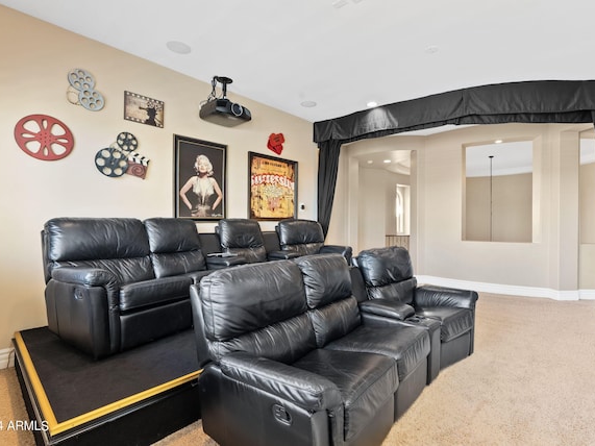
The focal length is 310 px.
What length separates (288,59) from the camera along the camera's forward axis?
359cm

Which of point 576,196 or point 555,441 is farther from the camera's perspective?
point 576,196

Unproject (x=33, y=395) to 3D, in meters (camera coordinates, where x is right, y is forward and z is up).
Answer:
(-1.50, 1.83, -0.98)

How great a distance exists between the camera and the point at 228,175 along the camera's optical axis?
180 inches

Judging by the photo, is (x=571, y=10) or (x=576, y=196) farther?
(x=576, y=196)

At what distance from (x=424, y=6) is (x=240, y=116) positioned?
2.38 metres

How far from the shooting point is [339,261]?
241 centimetres

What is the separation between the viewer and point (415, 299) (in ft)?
10.5

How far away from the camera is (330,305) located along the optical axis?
87.5 inches

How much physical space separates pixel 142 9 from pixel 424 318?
11.6ft

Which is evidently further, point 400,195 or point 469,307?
point 400,195

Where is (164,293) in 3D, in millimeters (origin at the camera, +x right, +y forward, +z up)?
(-1129, 2689, -597)

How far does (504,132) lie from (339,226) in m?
3.37

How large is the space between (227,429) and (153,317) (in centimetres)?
137

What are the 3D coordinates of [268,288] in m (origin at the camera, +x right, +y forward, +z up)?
(-0.17, 1.81, -0.38)

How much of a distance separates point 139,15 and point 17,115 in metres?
1.40

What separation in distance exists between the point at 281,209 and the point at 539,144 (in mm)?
4410

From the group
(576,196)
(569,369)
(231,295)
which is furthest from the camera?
(576,196)

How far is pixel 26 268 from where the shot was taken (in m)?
2.90

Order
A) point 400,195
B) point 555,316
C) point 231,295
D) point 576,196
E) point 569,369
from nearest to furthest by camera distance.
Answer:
point 231,295
point 569,369
point 555,316
point 576,196
point 400,195

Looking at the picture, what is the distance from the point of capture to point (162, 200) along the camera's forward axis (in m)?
3.86

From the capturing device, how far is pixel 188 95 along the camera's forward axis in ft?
13.4

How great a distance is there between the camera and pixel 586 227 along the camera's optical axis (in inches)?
268
